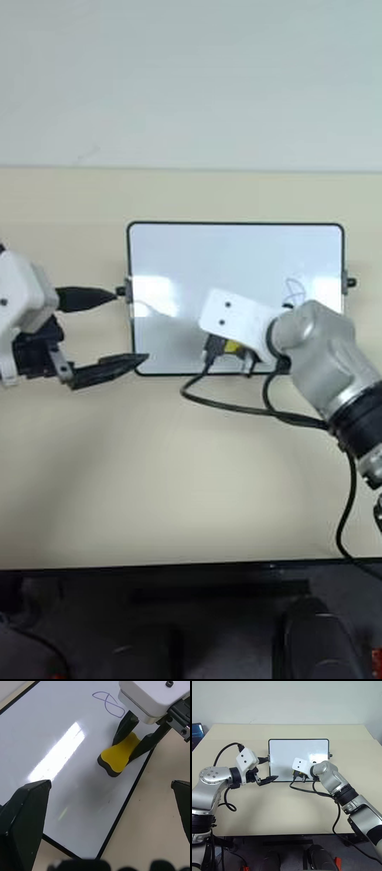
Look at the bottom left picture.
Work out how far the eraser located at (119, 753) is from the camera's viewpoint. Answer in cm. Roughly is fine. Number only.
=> 24
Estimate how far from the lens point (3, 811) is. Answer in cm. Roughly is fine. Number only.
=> 7
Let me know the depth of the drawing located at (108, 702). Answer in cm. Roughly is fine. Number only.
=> 27
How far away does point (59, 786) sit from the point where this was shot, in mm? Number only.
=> 209
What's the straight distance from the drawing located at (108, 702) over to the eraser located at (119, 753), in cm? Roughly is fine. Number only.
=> 9
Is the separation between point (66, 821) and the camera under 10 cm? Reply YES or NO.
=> NO
